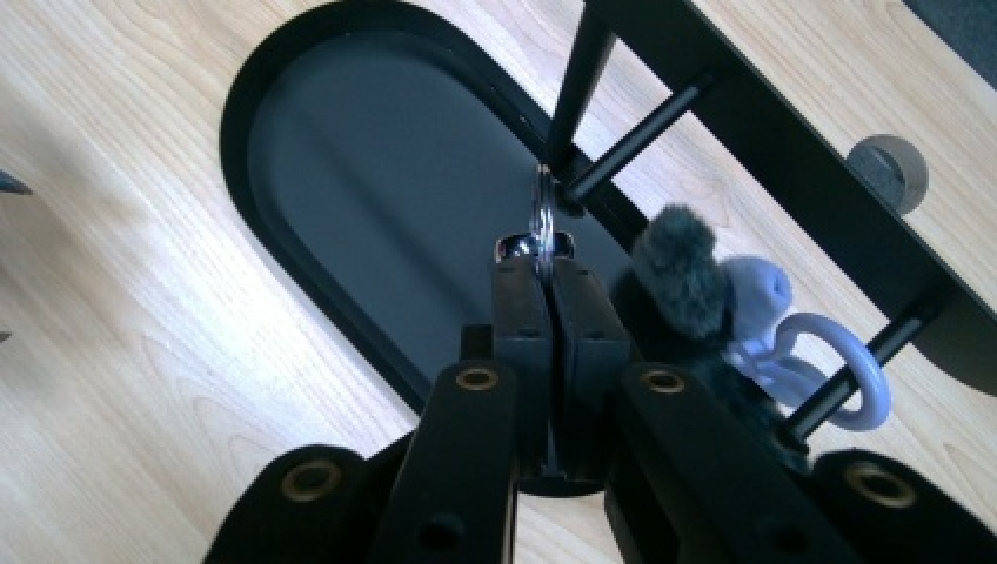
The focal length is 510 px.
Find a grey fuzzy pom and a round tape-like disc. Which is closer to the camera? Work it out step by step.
Grey fuzzy pom: pixel (678, 266), depth ≈ 15.1 cm
Round tape-like disc: pixel (887, 170), depth ≈ 29.7 cm
Depths: 15.1 < 29.7
Closer to the camera: grey fuzzy pom
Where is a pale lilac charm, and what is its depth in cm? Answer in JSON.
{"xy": [781, 353], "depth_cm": 15.0}
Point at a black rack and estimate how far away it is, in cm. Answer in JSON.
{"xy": [798, 151], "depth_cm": 10.4}
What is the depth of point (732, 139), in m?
0.120
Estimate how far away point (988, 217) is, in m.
0.297
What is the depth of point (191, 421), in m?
0.282
